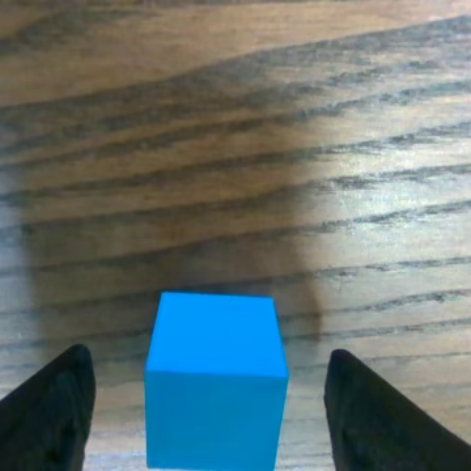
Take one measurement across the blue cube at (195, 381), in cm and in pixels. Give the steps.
True span ~ 2.5 cm
Edge pixels: (145, 380), (286, 384)
Span in the image = sqrt((286 - 145)**2 + (384 - 380)**2) = 141 px
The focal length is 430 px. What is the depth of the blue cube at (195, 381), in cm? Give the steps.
Distance = focal length * true span / span in the image = 430 * 2.5 / 141 = 7.6 cm
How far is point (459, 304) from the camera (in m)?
0.10
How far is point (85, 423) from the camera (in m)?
0.09
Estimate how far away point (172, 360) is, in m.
0.08
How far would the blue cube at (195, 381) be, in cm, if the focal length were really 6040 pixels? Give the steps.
Distance = focal length * true span / span in the image = 6040 * 2.5 / 141 = 107.1 cm
